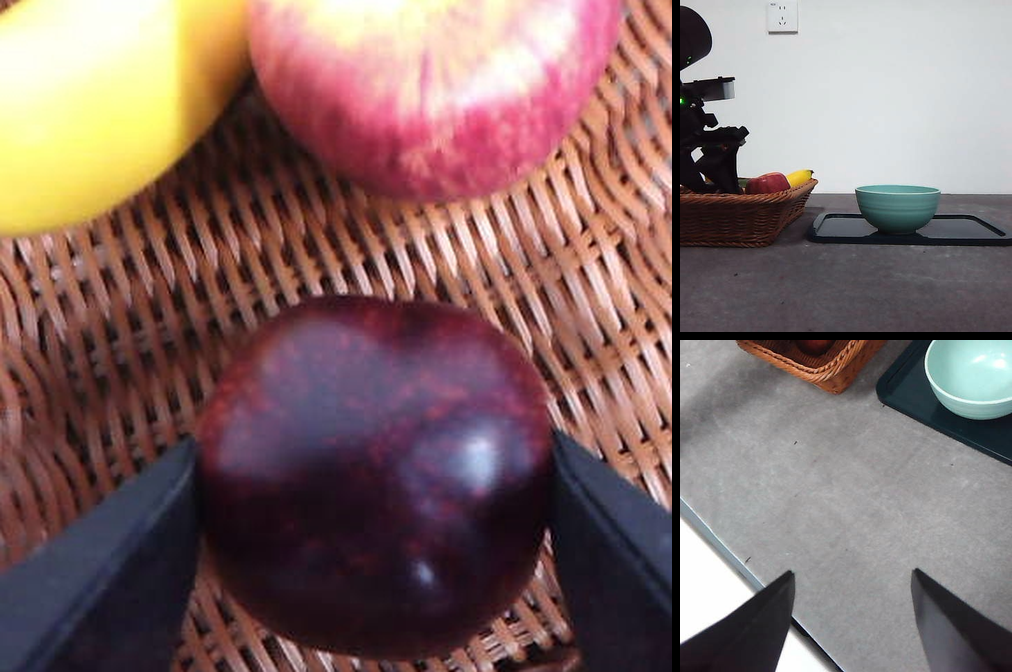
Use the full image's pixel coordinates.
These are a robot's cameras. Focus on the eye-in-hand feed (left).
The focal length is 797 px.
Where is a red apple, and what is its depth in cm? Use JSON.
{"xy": [435, 11], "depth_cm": 13.0}
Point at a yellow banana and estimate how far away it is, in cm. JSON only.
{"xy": [67, 108], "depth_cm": 13.4}
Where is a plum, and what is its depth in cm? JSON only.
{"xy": [380, 479], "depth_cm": 10.1}
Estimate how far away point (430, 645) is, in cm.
10.4
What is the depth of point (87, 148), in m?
0.139
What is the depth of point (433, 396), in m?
0.105
